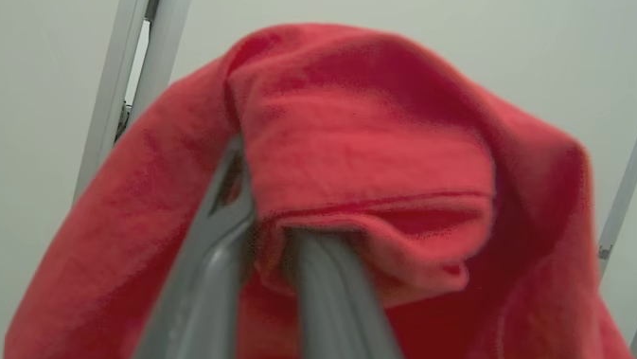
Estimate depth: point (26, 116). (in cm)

48.0 cm

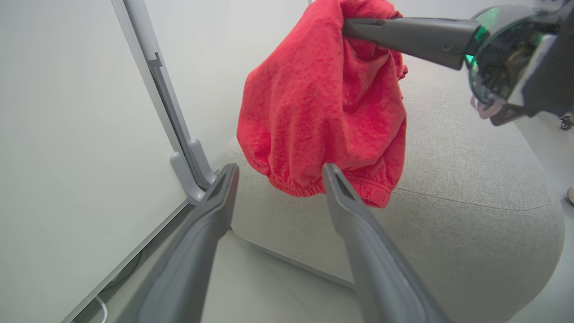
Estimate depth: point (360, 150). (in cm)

16.9 cm

